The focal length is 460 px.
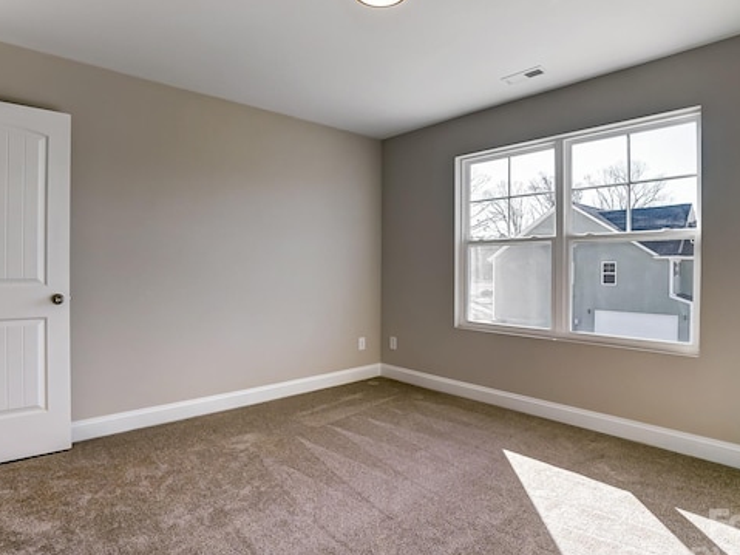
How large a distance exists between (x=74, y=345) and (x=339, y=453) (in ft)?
6.14

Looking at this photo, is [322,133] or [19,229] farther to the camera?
[322,133]

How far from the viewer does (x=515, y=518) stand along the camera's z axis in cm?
212

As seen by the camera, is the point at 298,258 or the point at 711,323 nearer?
the point at 711,323

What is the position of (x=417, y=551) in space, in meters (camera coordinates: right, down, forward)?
(0.20, 1.12, 1.88)

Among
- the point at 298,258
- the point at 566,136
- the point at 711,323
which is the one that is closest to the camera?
the point at 711,323

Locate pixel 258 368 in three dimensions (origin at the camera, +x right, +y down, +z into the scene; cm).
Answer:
(-95, 78, 394)

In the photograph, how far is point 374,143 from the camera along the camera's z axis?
479 centimetres

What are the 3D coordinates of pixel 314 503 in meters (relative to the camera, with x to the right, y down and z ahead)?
(-0.27, 1.10, 2.26)

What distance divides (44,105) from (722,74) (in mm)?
4163

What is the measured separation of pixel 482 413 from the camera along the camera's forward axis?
3.60 m

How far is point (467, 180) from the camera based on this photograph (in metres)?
4.18

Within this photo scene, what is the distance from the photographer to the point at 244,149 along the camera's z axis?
150 inches

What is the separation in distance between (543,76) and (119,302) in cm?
336

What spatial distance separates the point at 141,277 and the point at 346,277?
1905 mm

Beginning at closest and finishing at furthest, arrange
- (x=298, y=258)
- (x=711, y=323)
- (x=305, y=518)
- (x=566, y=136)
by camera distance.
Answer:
1. (x=305, y=518)
2. (x=711, y=323)
3. (x=566, y=136)
4. (x=298, y=258)

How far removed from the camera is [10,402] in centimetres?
271

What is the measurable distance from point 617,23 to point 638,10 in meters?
0.14

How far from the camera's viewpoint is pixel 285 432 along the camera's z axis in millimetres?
3204

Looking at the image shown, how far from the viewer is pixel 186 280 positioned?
11.5 ft

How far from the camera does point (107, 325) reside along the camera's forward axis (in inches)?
124

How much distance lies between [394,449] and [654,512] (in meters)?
1.40

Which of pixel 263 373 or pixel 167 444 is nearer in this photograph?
pixel 167 444
